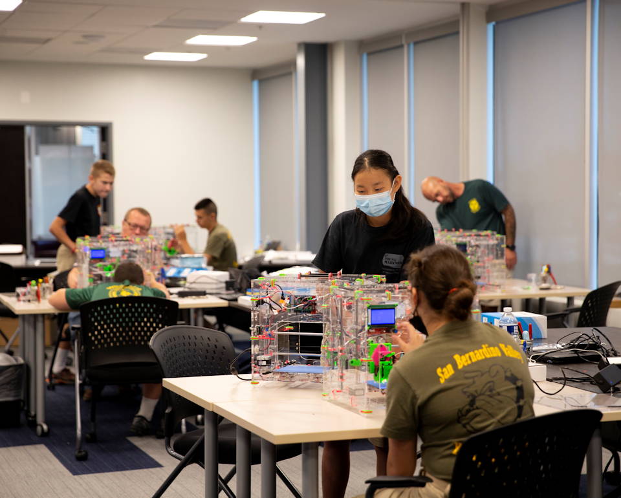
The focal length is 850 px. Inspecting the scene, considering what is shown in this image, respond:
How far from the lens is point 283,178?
10.6 meters

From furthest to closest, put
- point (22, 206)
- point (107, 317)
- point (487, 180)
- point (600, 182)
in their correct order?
point (22, 206), point (487, 180), point (600, 182), point (107, 317)

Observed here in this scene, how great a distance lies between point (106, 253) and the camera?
535 cm

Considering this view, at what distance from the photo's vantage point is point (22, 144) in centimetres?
1011

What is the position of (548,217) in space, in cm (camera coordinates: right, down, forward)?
(189, -25, 676)

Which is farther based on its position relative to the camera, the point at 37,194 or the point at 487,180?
the point at 37,194

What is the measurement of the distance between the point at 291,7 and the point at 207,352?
4.47 m

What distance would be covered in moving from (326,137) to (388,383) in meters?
7.26

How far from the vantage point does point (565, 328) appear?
12.6 feet

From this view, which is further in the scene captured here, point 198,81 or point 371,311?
point 198,81

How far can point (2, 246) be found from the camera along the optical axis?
8.76 meters

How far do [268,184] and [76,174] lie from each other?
2508 mm

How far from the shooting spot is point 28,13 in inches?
283

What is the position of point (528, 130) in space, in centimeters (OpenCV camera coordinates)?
(179, -97, 701)

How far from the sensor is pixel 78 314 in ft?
17.2

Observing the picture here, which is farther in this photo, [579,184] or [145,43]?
[145,43]

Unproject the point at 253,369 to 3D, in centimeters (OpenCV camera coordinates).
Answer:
(-20, 41, 292)

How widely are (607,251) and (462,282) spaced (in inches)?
178

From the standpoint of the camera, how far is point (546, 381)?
2.90 m

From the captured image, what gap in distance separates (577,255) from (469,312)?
15.3ft

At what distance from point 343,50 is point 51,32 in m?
2.91

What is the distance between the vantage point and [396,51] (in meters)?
8.53

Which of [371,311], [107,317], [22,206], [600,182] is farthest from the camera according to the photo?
[22,206]
